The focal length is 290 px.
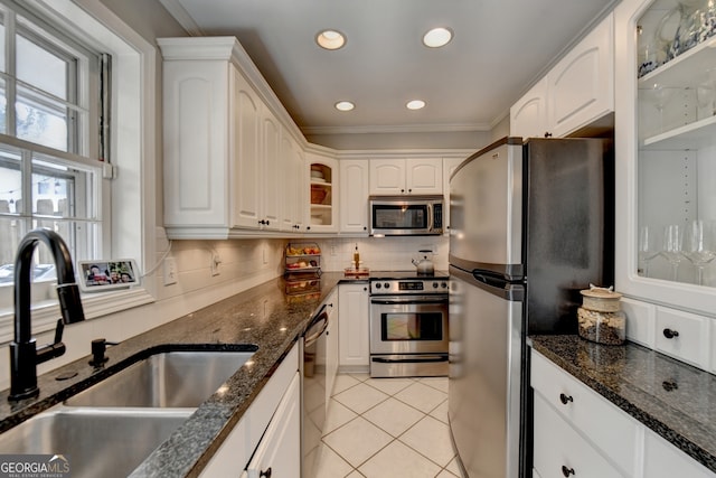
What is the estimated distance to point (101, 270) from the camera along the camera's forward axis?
113cm

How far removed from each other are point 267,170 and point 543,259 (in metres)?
1.61

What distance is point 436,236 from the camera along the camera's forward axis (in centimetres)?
329

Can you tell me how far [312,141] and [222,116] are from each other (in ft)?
6.38

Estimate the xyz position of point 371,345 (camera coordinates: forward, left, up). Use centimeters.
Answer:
(271, -13, -101)

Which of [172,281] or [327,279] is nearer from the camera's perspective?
[172,281]

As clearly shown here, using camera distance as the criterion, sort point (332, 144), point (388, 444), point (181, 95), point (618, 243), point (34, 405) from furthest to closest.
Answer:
1. point (332, 144)
2. point (388, 444)
3. point (181, 95)
4. point (618, 243)
5. point (34, 405)

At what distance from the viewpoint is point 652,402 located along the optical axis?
2.26 ft

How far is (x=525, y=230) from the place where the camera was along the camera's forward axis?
1156 millimetres

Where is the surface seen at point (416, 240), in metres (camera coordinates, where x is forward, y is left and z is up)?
(3.29, -0.68, -0.01)

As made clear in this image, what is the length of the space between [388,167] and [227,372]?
251cm

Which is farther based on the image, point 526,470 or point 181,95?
point 181,95

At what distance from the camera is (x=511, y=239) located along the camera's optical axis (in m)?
1.15

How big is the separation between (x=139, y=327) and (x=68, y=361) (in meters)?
0.28

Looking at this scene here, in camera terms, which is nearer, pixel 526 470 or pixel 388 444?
pixel 526 470

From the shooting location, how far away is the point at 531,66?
2055mm

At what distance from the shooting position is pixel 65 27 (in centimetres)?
107

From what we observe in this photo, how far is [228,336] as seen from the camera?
1168mm

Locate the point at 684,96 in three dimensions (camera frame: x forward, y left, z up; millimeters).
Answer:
(1000, -1143, 498)

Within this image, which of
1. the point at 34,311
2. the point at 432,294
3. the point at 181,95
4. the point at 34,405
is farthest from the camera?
the point at 432,294

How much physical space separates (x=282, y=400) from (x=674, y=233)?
151 centimetres

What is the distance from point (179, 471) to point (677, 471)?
39.3 inches

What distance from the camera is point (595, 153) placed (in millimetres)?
1171
